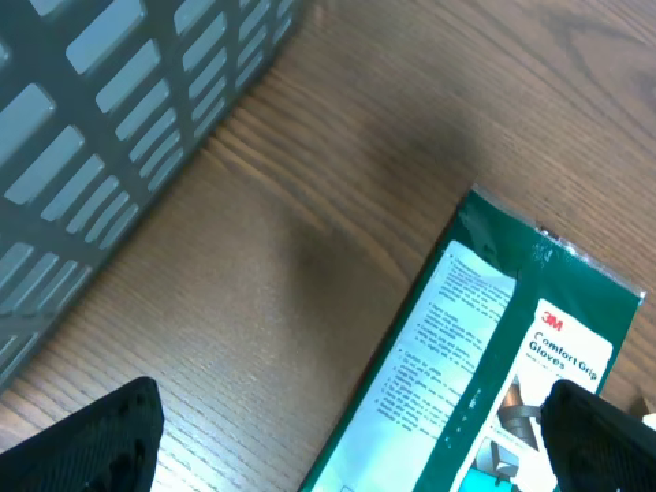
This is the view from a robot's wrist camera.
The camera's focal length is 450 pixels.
how much left or right till im lined up with the green packet
Right by 0.106 meters

How far must the end effector move forward until its tips are level with the green packet?
0.163 meters

